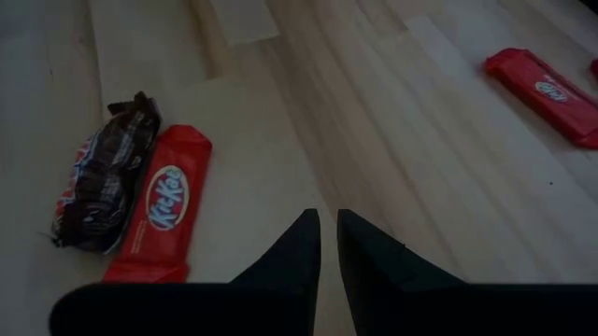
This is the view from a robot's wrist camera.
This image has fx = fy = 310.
[request] what depth is the red candy bar seen at (x=555, y=98) at
Answer in a sentence.
[reply] It's roughly 19.6 centimeters from the lens.
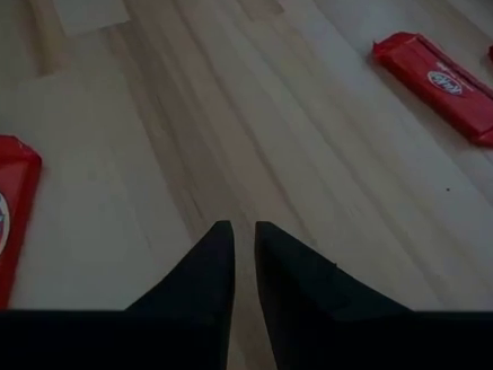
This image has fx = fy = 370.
[request] what depth is the red candy bar seen at (x=460, y=98) at
Answer in a sentence.
[reply] It's roughly 20.2 centimeters from the lens.
